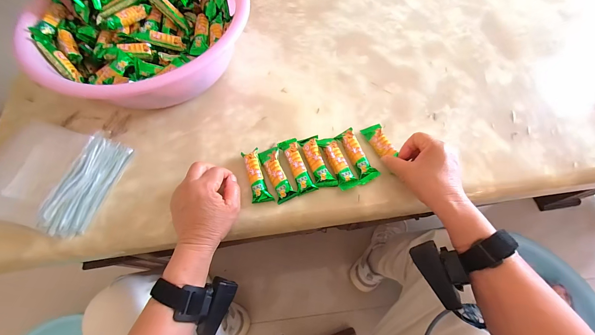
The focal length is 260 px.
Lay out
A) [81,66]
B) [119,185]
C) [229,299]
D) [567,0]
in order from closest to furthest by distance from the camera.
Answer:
1. [229,299]
2. [119,185]
3. [81,66]
4. [567,0]

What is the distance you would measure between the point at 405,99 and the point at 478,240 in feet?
0.879

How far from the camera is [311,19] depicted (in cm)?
55.3

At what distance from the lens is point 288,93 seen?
46.9 cm

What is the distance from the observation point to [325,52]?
1.674 ft

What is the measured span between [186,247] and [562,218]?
1.179 meters

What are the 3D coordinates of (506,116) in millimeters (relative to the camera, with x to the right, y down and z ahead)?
(357, -88, 443)

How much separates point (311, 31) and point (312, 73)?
0.382ft

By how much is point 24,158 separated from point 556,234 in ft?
4.564

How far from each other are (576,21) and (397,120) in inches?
19.28

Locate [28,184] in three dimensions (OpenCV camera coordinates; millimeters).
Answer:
(-407, 26, 393)

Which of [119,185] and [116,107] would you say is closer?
[119,185]

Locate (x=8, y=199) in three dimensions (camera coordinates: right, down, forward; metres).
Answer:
(-0.409, 0.045, 0.368)

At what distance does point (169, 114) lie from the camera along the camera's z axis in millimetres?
440

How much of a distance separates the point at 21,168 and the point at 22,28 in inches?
8.77

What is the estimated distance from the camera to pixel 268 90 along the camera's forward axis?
47.2 cm

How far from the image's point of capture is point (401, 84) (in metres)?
0.469

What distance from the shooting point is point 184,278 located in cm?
29.4

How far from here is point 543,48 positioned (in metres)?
0.515

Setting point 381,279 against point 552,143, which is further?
point 381,279

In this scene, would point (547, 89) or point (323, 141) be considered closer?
point (323, 141)

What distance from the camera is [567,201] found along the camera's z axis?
0.851 m

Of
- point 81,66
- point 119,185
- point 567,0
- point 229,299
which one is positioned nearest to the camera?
point 229,299
